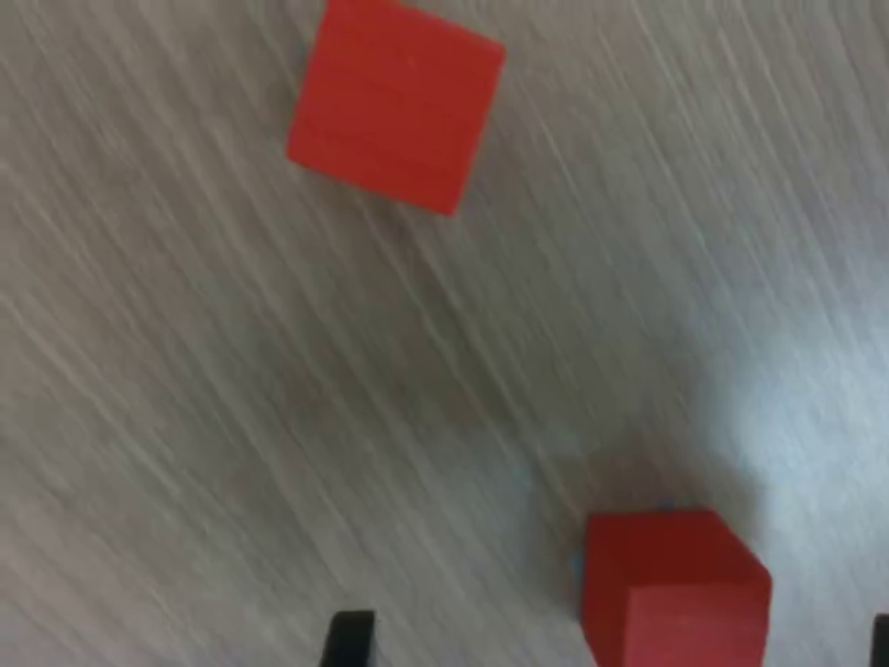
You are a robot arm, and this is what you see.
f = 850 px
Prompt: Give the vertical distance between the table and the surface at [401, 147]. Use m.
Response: 0.027 m

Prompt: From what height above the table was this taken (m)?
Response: 0.149 m

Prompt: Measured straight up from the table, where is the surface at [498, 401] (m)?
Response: 0.000 m

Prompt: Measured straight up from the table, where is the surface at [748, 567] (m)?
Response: 0.022 m

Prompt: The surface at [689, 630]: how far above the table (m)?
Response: 0.026 m

